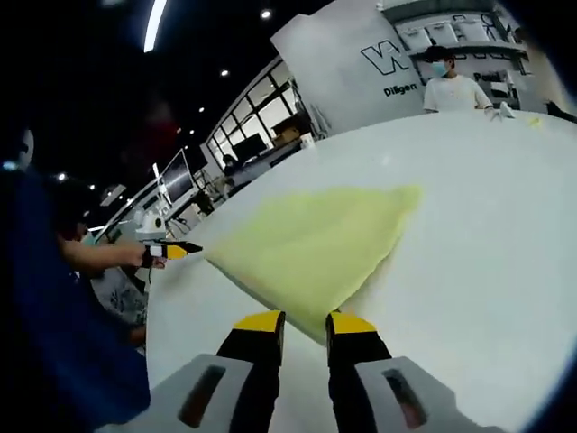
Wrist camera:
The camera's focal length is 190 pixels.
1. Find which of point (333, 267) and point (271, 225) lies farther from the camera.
point (271, 225)
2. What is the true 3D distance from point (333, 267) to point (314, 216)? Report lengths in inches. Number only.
5
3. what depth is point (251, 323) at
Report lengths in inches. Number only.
3
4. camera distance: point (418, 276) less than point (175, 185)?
yes
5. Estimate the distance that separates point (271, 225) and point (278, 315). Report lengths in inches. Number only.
10
